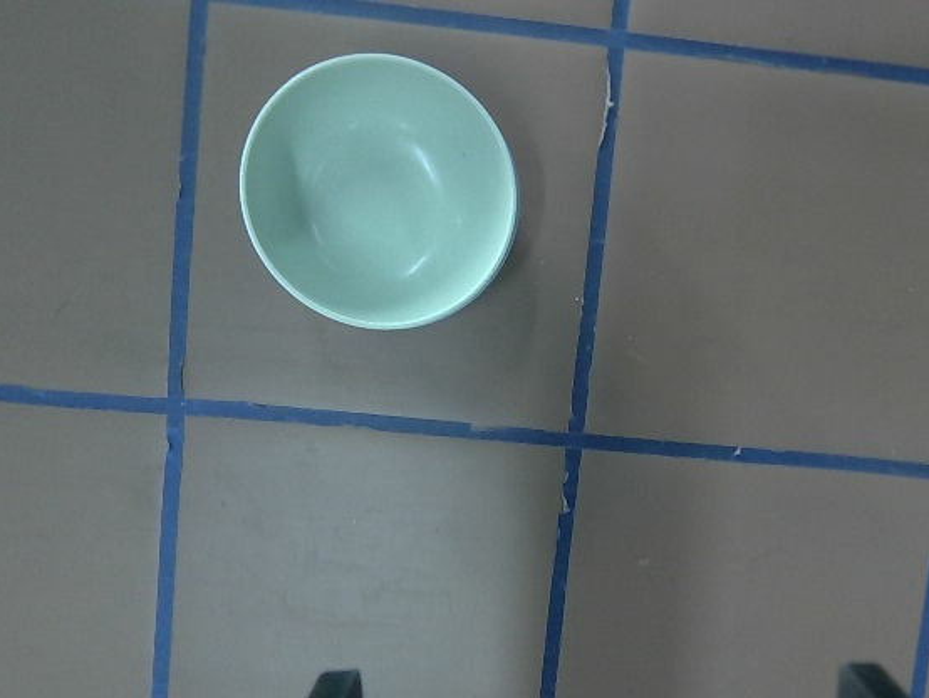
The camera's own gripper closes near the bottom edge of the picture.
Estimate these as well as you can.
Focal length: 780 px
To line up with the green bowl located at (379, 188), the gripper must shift left.
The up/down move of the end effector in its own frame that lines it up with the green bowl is 14.9 centimetres up.
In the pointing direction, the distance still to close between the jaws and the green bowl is 30.4 centimetres.
